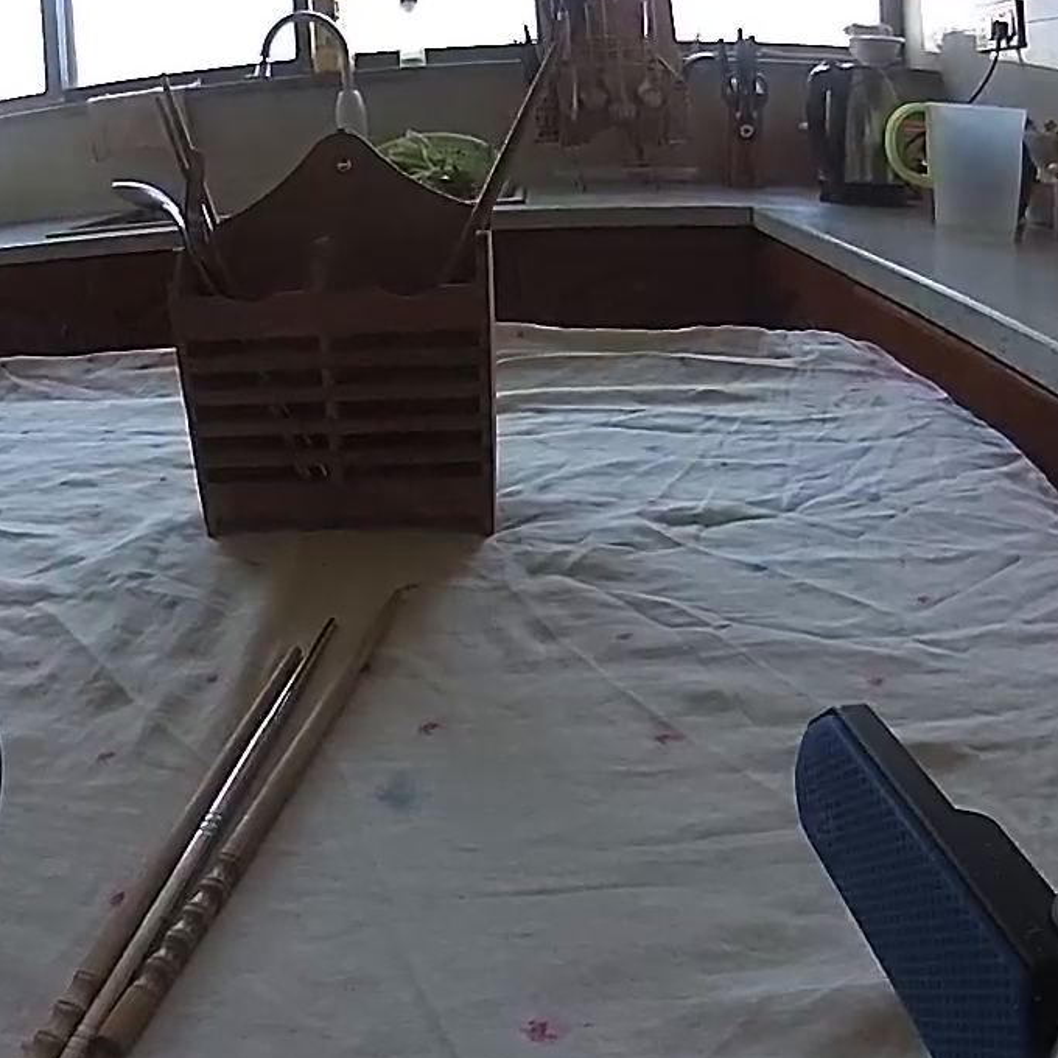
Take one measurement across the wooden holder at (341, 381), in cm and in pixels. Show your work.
Physical size ≈ 14.4 cm
Edges: (173, 335), (491, 332)
Size in the image = √((491 - 173)² + (335 - 332)²) = 318 px
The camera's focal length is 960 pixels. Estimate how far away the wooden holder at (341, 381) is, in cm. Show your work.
Distance = focal length · physical size / size in the image = 960 · 14.4 / 318 = 43.5 cm
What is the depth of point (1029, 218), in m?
1.062
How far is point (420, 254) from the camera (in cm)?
46.5
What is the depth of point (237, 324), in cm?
42.8
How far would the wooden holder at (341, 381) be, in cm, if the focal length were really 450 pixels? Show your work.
Distance = focal length · physical size / size in the image = 450 · 14.4 / 318 = 20.4 cm
